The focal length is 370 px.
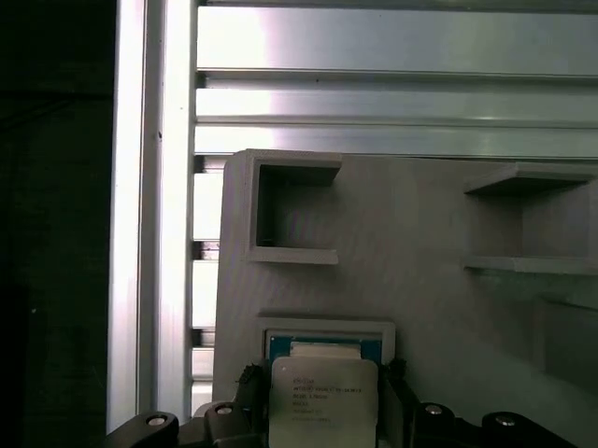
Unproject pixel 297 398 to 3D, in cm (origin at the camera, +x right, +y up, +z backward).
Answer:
(0.0, -6.6, -14.4)

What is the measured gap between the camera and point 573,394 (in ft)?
0.538

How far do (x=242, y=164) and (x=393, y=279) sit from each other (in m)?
0.085

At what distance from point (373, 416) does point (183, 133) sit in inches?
5.77

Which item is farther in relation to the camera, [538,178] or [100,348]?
[100,348]

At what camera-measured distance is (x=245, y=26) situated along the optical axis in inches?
6.83

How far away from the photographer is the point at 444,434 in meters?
0.102

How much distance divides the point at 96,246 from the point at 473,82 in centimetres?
103.1

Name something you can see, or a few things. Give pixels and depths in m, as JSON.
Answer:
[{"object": "grey fixture", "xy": [420, 215], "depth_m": 0.166}]

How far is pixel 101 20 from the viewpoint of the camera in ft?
3.290

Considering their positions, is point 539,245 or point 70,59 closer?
point 539,245

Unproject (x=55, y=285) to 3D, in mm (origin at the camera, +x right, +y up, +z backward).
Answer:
(-651, -151, -984)

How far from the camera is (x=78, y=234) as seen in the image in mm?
990

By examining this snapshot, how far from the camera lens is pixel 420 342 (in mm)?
164

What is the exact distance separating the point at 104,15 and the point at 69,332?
2.846 feet

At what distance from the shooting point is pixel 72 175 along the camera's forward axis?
3.263 ft

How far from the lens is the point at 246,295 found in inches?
6.47

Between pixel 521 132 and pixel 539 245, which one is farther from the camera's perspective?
pixel 521 132
